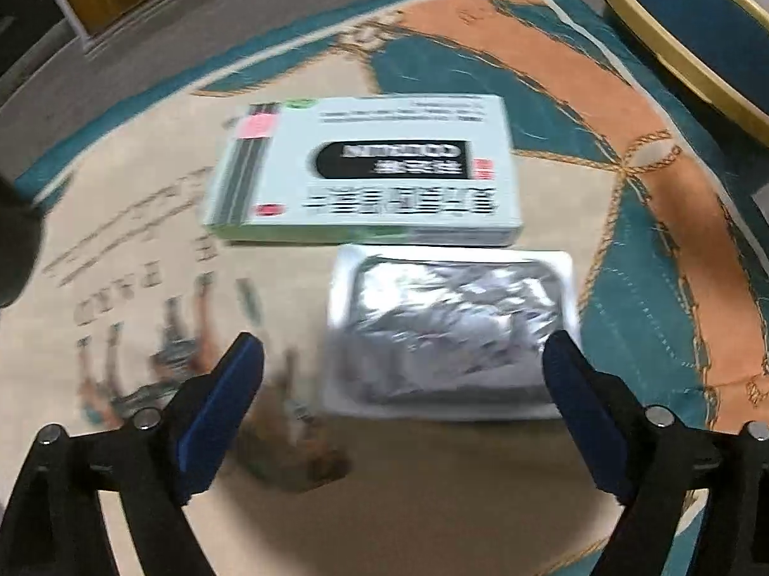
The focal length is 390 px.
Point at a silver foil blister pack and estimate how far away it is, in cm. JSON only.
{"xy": [450, 331], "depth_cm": 13.7}
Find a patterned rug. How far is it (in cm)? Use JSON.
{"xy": [648, 228], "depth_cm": 15.8}
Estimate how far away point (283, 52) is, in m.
0.212
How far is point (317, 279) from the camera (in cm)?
15.8
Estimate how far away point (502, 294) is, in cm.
14.6
